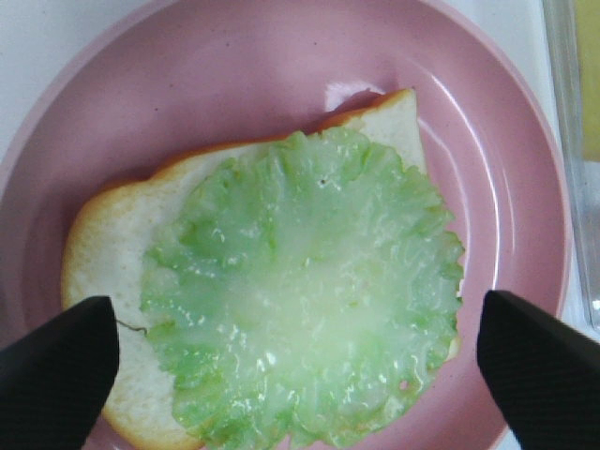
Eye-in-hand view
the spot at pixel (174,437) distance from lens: 15.5 cm
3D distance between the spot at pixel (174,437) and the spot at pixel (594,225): 20.7 cm
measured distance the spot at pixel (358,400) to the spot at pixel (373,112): 10.6 cm
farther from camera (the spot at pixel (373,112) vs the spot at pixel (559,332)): The spot at pixel (373,112)
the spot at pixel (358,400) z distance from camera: 17.3 cm
